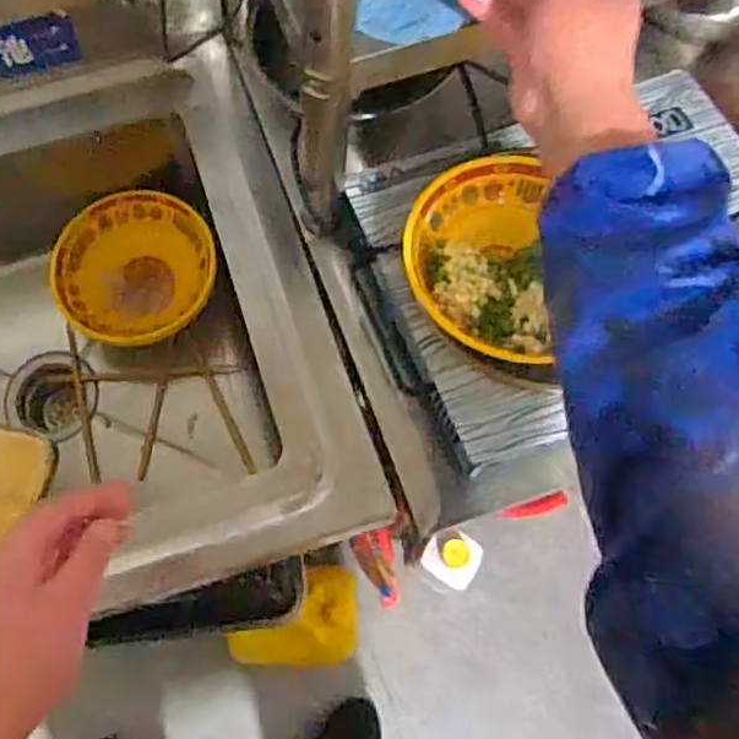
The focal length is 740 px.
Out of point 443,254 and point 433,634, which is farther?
point 433,634

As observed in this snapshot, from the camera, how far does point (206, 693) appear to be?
1.292 meters

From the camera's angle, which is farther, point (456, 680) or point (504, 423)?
point (456, 680)

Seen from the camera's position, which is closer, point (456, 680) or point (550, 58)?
point (550, 58)

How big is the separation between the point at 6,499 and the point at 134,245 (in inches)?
15.03

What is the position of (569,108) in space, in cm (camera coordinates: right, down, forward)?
(10.3, -13.8, 38.7)

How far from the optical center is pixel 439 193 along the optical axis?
23.08 inches

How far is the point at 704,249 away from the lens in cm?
33.7

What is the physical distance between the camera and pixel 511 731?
127.6 centimetres

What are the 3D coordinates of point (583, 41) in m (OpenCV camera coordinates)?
(0.112, -0.174, 0.385)

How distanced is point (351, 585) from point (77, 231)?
0.606m

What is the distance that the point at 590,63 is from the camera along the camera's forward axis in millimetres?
383

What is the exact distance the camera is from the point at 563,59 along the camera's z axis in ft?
1.281

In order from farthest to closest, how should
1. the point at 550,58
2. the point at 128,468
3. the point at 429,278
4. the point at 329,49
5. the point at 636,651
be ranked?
1. the point at 128,468
2. the point at 429,278
3. the point at 329,49
4. the point at 550,58
5. the point at 636,651

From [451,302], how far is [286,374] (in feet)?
0.635

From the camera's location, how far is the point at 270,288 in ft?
2.269

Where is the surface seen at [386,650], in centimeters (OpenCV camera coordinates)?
(1.8, 45.3, 133.5)

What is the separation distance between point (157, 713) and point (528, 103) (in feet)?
3.802

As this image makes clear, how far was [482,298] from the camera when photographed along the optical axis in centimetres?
58.4

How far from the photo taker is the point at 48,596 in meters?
0.405

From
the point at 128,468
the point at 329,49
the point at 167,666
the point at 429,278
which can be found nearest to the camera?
the point at 329,49

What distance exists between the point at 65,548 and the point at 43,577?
0.022 m

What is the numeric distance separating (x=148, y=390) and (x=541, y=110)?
0.624 m
